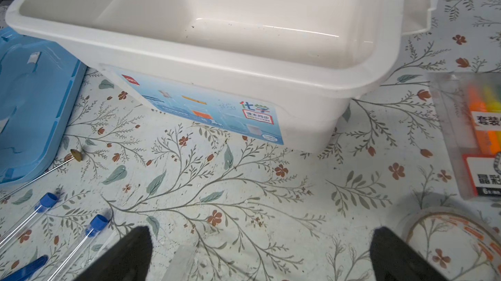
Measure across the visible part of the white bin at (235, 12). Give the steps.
Physical size ≈ 32.0 cm
Edges: (14, 29), (427, 29)
Size in pixels = 427 − 14 = 413 px
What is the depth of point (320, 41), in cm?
35.9
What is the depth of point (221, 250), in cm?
24.5
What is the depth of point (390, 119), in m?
0.28
